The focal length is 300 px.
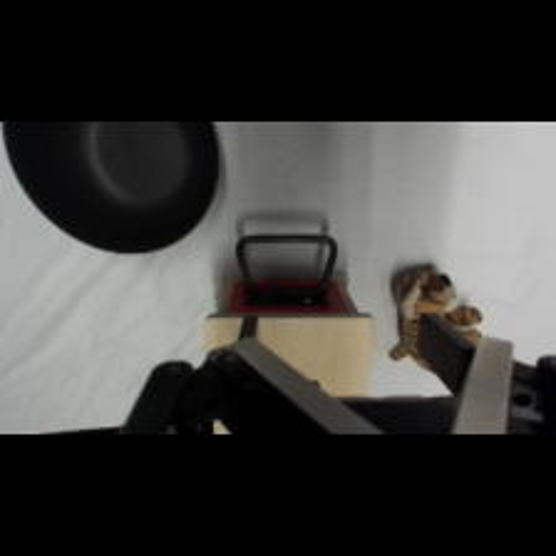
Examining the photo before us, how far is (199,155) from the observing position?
1.011 ft

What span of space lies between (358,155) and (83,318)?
1.268 feet

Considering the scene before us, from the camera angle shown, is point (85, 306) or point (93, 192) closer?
point (93, 192)

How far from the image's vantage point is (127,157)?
12.31 inches

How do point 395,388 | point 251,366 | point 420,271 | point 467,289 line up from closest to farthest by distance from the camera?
point 251,366 < point 420,271 < point 467,289 < point 395,388

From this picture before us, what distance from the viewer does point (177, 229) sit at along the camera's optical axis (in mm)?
302

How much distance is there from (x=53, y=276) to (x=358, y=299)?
0.375m

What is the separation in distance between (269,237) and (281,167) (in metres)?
0.081

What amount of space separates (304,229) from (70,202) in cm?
24.3

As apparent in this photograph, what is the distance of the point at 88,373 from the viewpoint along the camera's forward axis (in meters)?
0.414

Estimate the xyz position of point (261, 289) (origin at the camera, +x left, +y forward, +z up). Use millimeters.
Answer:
(18, 317, -8)

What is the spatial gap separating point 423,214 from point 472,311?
13.3cm

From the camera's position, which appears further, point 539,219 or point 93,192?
point 539,219

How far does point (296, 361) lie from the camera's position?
28.7 centimetres

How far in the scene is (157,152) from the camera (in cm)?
31.2

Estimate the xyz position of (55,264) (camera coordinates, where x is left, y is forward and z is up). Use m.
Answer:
(0.264, 0.355, 0.021)

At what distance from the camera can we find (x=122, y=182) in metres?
0.321

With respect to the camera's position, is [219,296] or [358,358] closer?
[358,358]

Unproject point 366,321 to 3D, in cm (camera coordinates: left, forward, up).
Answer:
(-7.9, 27.3, -3.6)

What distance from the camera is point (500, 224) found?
355 millimetres

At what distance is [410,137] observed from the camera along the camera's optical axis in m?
0.315

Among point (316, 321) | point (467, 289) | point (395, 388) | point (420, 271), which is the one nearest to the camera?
point (316, 321)

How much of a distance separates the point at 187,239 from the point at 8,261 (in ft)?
0.693
